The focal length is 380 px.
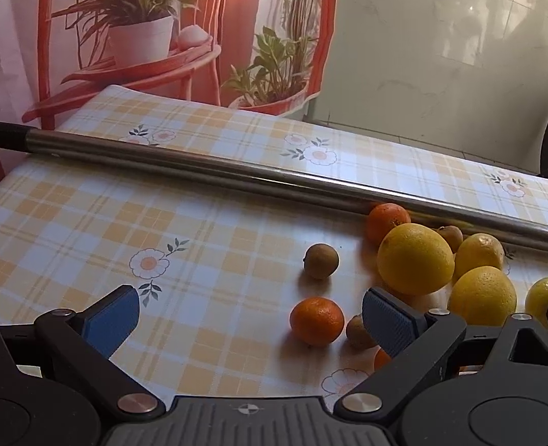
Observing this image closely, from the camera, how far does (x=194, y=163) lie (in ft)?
1.14

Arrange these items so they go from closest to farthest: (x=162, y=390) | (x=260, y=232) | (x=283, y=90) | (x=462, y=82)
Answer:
(x=162, y=390)
(x=260, y=232)
(x=283, y=90)
(x=462, y=82)

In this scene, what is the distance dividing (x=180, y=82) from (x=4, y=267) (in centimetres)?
57.2

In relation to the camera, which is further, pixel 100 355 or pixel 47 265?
pixel 47 265

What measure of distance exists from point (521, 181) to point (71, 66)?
0.71 meters

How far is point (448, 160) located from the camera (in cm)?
46.3

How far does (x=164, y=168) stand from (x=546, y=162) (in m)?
1.42

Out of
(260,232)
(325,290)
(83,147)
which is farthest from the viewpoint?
(83,147)

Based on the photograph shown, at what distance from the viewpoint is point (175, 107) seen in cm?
47.8

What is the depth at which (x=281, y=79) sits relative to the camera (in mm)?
1013

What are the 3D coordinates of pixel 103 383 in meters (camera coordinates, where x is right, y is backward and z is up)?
(-0.033, -0.065, -0.032)

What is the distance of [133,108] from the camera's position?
0.46 m

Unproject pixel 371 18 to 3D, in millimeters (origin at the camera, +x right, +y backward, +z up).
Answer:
(350, -1156, 698)

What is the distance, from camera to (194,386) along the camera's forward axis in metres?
0.22

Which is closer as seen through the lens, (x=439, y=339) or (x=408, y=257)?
(x=439, y=339)

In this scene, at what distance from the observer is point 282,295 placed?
28.2cm

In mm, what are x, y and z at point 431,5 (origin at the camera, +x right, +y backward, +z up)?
(564, -1095, 745)

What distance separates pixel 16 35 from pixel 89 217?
352mm

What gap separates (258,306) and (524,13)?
147.3cm

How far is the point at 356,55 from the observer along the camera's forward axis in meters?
1.25

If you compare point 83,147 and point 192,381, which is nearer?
point 192,381

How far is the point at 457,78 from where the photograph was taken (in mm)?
1257

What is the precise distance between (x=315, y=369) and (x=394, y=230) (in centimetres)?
11.9
